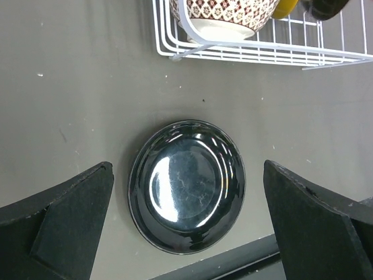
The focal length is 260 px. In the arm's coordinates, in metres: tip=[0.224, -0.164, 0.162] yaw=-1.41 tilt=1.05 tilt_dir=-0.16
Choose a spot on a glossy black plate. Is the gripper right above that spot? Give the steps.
Glossy black plate: at (187, 185)
Going straight down, the gripper lands at: (122, 163)
Error right in the picture ≈ 0.075 m
Error up in the picture ≈ -0.025 m
Picture right, in the arm's axes = (cos(yaw), sin(yaw)) = (cos(-1.41), sin(-1.41)) = (0.160, -0.987)
Picture up, in the arm's axes = (-sin(yaw), cos(yaw)) = (0.987, 0.160)
Move = error right * picture right + error up * picture up = 0.075 * (0.160, -0.987) + (-0.025) * (0.987, 0.160) = (-0.013, -0.078) m
New position = tip + move = (0.224, -0.164) + (-0.013, -0.078) = (0.211, -0.242) m
Length of the move = sqrt((-0.013)^2 + (-0.078)^2) = 0.079 m
Lined up (within 0.02 m)? 0.079 >= 0.02, so no
